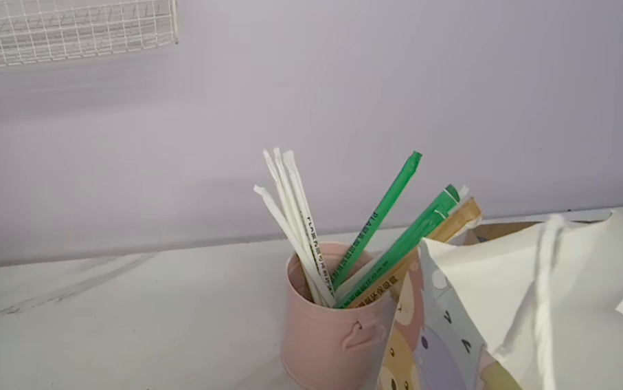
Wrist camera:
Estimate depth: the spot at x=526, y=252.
I'd say 0.271 meters.
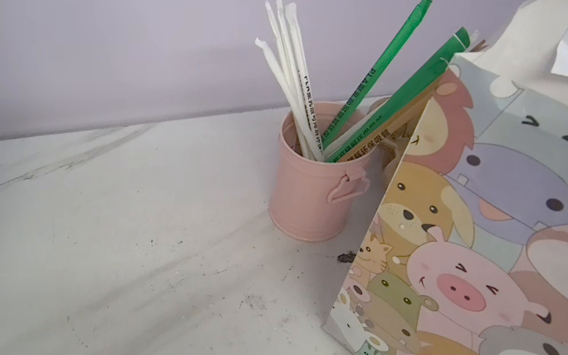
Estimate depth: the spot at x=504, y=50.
I'd say 0.236 meters.
